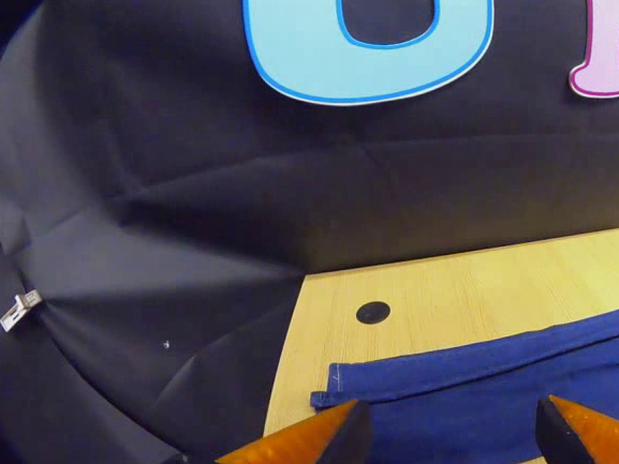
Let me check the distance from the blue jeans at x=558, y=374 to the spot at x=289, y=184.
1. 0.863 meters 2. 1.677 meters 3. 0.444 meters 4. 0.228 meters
3
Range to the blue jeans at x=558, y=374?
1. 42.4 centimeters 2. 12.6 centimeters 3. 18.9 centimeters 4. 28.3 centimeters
4
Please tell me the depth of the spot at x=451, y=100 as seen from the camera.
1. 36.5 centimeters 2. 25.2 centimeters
1
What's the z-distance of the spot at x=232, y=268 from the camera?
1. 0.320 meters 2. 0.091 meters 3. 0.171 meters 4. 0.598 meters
4
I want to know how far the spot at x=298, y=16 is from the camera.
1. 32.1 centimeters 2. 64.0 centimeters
1
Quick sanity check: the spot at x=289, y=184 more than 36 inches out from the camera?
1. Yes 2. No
2
